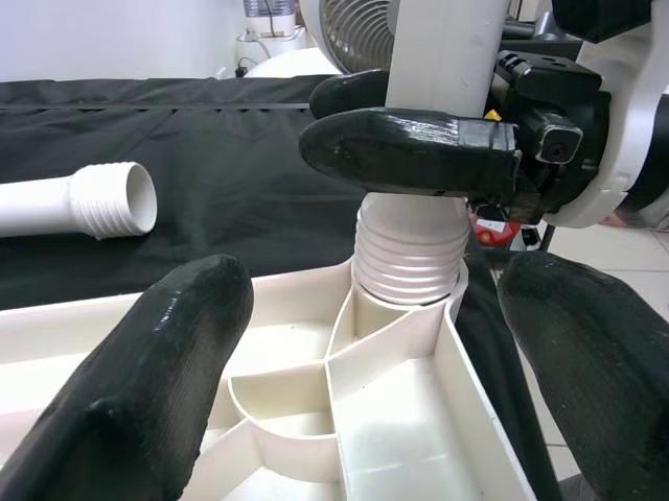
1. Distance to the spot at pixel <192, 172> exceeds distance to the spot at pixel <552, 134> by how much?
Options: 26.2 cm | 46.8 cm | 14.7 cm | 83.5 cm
26.2 cm
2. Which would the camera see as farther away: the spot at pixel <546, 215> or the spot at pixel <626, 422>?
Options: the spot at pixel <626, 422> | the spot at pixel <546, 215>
the spot at pixel <546, 215>
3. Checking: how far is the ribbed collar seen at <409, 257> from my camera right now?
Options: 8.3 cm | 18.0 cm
18.0 cm
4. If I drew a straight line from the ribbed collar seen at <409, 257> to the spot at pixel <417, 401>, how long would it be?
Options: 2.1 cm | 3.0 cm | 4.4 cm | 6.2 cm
6.2 cm
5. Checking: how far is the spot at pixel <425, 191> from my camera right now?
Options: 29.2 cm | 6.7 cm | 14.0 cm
14.0 cm
